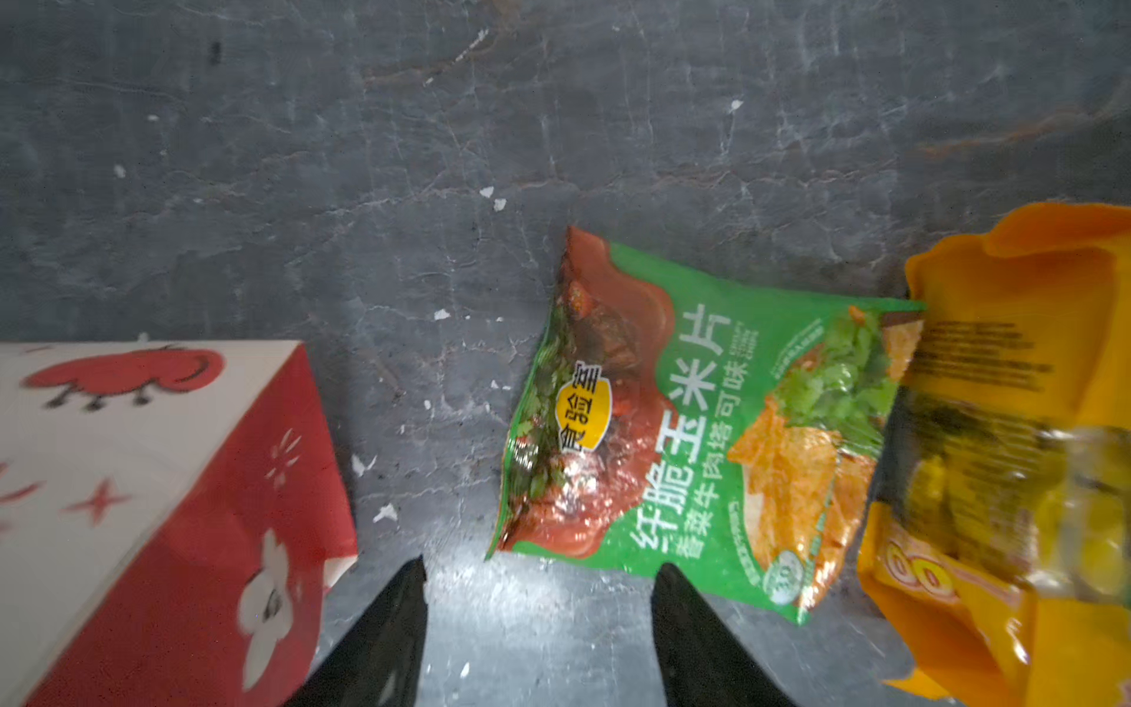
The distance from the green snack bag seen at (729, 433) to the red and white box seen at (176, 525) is 16 centimeters.
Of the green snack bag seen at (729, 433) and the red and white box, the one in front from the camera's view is the red and white box.
